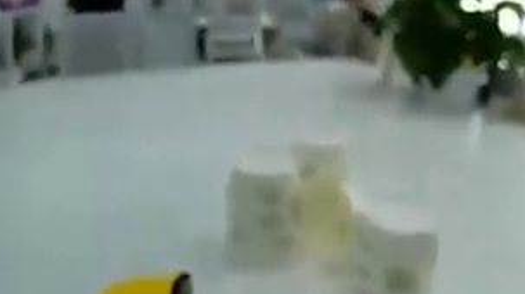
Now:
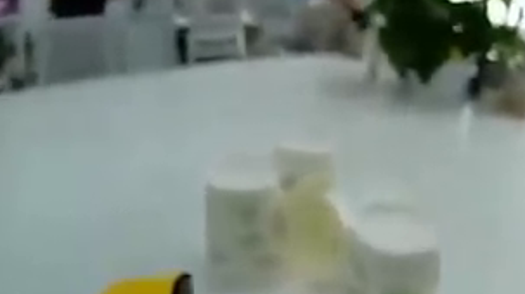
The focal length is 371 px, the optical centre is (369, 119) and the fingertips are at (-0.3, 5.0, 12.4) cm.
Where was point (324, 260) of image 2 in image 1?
[336, 242]
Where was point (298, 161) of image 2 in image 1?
[316, 153]
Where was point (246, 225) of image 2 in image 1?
[268, 208]
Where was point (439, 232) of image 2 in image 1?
[443, 222]
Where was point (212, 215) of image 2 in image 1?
[237, 198]
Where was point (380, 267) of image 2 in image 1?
[388, 254]
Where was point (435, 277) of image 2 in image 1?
[435, 261]
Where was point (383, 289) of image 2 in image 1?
[389, 270]
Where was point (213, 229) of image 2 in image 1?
[237, 210]
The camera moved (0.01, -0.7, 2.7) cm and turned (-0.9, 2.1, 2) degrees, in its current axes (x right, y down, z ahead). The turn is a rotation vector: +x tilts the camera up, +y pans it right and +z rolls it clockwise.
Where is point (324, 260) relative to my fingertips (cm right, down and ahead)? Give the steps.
Same point in image 1: (336, 242)
Lens distortion: too large to triangulate
Depth ≈ 26.7 cm
Right of the camera ≈ -3.4 cm
Down from the camera ≈ 10.8 cm
From the fingertips = (right, down, depth) − fingertips = (-3.4, 10.8, 26.7) − (-0.3, 5.0, 12.4) = (-3.1, 5.8, 14.3) cm
If I closed now, would that point be between the fingertips? no
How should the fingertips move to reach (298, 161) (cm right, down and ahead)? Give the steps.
Same point in image 1: (316, 153)
Lens distortion: too large to triangulate
Depth ≈ 29.0 cm
Right of the camera = (x − centre x) × depth / focal length = (298 − 369) × 29.0 / 371 = -5.5 cm
Down from the camera = (y − centre y) × depth / focal length = (161 − 119) × 29.0 / 371 = 3.3 cm
From the fingertips = (right, down, depth) − fingertips = (-5.5, 3.3, 29.0) − (-0.3, 5.0, 12.4) = (-5.2, -1.7, 16.6) cm
If I closed now, would that point be between the fingertips? no
